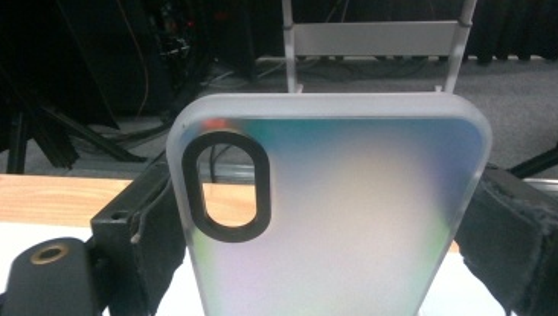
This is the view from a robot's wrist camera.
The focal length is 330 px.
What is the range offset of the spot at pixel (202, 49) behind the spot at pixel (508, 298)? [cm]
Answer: 186.4 centimetres
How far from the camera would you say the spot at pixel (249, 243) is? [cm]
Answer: 7.8 centimetres
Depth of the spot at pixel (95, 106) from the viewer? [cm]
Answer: 141.7 centimetres
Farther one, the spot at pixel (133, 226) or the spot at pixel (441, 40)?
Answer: the spot at pixel (441, 40)
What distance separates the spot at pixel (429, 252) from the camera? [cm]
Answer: 8.1 centimetres
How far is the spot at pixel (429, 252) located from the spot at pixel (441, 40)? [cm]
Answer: 162.0 centimetres
